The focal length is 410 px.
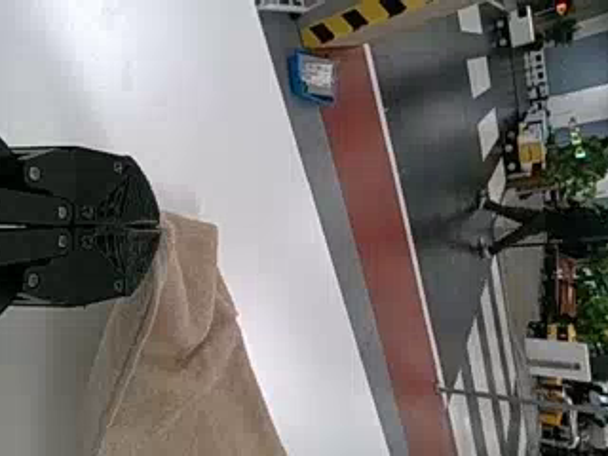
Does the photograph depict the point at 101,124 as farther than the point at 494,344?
No

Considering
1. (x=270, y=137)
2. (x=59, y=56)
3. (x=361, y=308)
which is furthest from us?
(x=361, y=308)

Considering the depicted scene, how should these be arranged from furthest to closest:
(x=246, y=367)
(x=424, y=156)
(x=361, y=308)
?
1. (x=424, y=156)
2. (x=361, y=308)
3. (x=246, y=367)

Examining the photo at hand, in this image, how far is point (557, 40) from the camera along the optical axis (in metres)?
11.52

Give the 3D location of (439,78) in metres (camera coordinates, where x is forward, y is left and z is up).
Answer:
(4.554, -1.500, 1.653)

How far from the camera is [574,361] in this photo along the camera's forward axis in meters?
6.42

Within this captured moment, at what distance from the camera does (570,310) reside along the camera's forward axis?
30.497ft

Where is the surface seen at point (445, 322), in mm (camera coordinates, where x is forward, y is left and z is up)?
(3865, -1320, -879)

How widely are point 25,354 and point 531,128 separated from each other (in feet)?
30.55

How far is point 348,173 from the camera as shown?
2.47 meters

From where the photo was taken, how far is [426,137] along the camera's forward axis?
3.89 meters

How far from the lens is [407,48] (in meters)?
3.66

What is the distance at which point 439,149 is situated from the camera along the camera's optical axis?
14.049 ft

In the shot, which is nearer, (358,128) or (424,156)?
(358,128)

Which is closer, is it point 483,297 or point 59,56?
point 59,56

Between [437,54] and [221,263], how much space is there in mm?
4862

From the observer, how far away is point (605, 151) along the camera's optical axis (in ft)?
26.68

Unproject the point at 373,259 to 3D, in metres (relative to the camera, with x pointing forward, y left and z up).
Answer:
(2.644, -0.441, -0.200)

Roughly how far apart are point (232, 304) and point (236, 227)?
97 mm

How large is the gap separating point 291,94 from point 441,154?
2.73 meters

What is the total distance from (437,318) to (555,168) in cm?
595.2

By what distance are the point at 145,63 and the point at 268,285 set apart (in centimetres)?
28.3

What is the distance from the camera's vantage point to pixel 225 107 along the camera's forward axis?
47.8 centimetres
